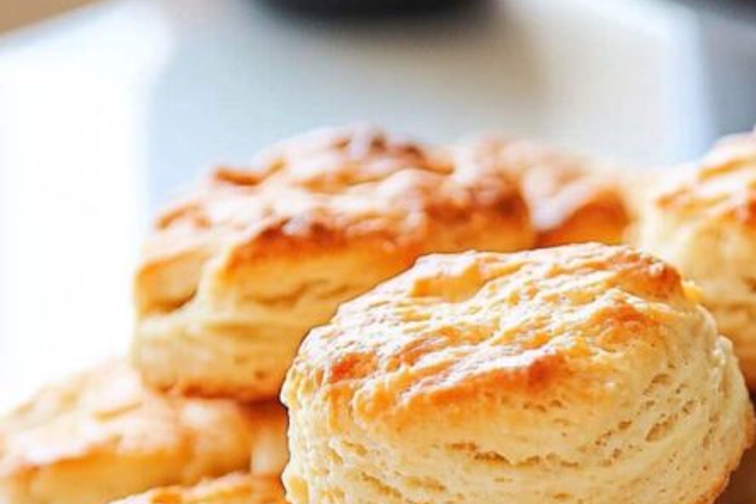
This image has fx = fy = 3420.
Please tell me the depth of the biscuit at 513,416 as seen from the camera. In cm, please.
53.7 centimetres
